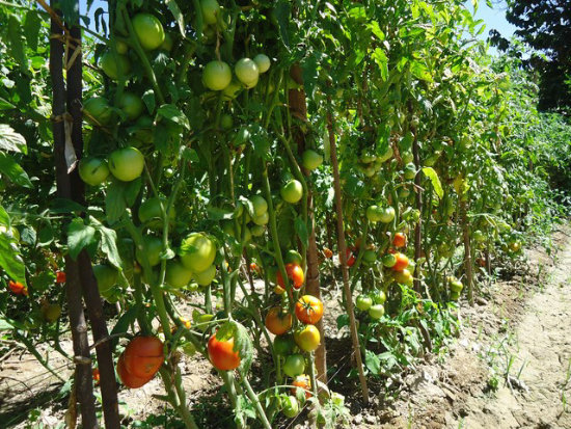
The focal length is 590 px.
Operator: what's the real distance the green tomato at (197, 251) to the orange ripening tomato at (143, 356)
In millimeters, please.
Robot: Close to 207 mm.
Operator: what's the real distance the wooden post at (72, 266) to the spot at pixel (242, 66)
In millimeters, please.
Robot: Close to 468 mm.
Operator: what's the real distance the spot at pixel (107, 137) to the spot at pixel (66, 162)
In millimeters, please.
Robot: Close to 84 mm.
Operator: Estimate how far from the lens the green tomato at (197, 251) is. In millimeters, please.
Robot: That's 979 mm.
